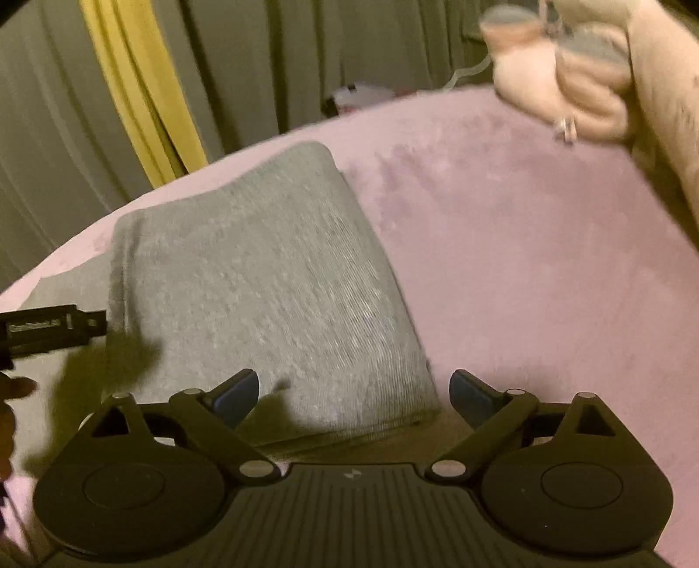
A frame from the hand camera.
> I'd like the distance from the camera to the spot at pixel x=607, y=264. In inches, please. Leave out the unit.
8.4
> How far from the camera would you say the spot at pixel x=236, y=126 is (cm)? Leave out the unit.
92.0
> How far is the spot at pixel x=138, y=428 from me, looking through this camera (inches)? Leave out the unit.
2.4
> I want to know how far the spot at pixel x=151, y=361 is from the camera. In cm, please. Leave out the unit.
18.9
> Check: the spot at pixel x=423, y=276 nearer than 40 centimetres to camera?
yes
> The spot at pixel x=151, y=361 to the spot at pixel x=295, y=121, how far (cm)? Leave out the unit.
105.5
